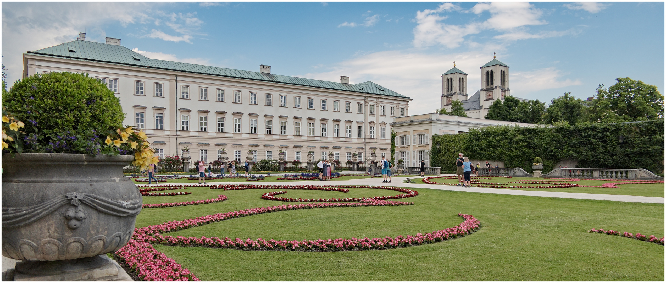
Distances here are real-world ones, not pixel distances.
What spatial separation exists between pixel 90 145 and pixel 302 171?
41.5 metres

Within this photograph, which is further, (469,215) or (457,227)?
(469,215)

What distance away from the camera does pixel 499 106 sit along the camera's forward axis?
249 ft

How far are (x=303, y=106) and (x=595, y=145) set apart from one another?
3624cm

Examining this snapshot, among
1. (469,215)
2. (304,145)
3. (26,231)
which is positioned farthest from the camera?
(304,145)

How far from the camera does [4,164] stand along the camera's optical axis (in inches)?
161

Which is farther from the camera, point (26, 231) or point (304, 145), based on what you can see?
point (304, 145)

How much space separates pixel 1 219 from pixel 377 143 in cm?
6348

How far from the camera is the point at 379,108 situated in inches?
2672

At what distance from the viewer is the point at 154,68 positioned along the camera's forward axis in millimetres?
49375

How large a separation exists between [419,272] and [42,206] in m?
3.90

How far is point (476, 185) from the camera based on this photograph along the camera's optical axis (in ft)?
70.0

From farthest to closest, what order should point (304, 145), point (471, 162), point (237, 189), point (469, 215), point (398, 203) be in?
point (304, 145)
point (471, 162)
point (237, 189)
point (398, 203)
point (469, 215)

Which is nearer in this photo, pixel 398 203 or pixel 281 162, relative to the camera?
pixel 398 203

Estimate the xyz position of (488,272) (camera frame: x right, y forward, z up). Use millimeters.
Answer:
(1796, 5082, -1506)

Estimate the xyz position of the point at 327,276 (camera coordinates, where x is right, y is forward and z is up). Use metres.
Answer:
(-0.06, 4.98, -1.52)

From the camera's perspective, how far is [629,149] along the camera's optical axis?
32.9 m

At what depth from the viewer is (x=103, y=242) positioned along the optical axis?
13.9 feet

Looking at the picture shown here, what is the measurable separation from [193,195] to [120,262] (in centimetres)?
1043

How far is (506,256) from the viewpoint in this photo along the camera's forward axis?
580cm

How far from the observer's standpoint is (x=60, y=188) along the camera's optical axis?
403cm

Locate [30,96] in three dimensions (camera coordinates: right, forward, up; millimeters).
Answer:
(-2975, 4336, 442)

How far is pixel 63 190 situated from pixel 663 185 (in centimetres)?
2639
